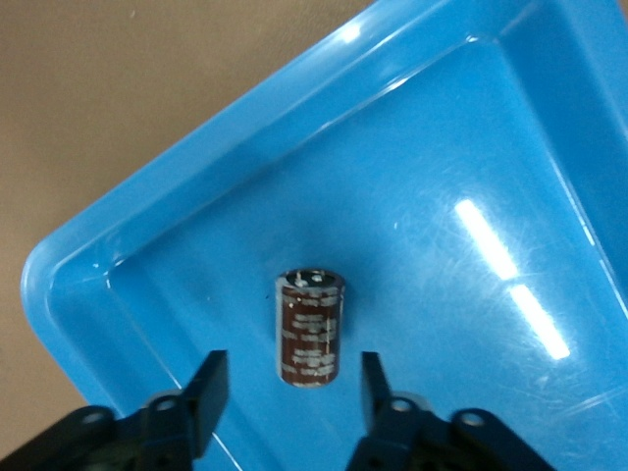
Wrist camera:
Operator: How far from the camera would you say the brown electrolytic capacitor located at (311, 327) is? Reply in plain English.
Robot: The distance from the camera to the brown electrolytic capacitor located at (311, 327) is 15.2 cm.
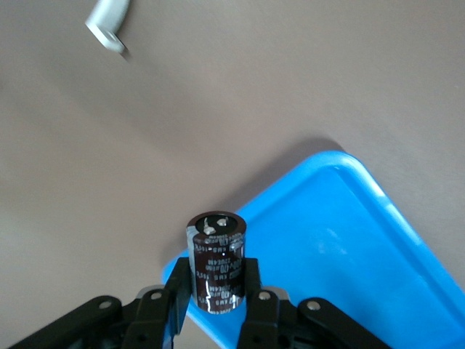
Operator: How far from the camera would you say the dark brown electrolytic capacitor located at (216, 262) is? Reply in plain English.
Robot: The distance from the camera to the dark brown electrolytic capacitor located at (216, 262) is 13.4 cm.
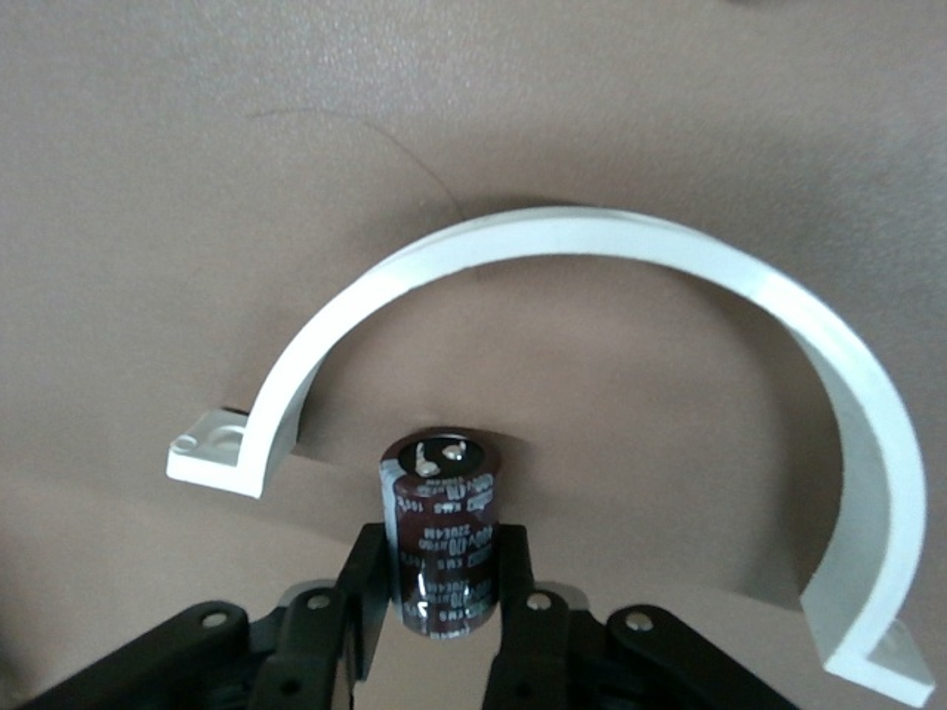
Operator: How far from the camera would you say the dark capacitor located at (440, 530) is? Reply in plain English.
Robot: The distance from the camera to the dark capacitor located at (440, 530) is 13.4 cm.
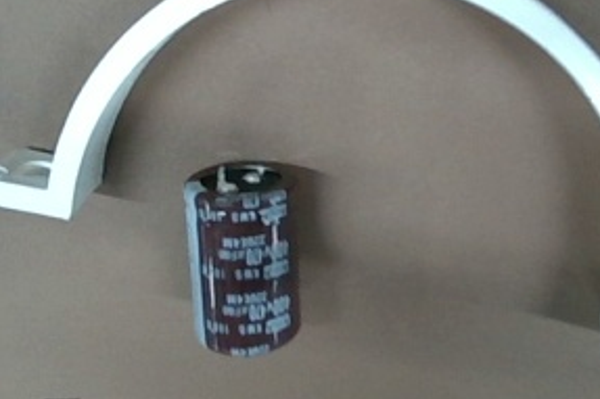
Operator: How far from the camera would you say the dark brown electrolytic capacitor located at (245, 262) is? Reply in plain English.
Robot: The distance from the camera to the dark brown electrolytic capacitor located at (245, 262) is 21.0 cm.
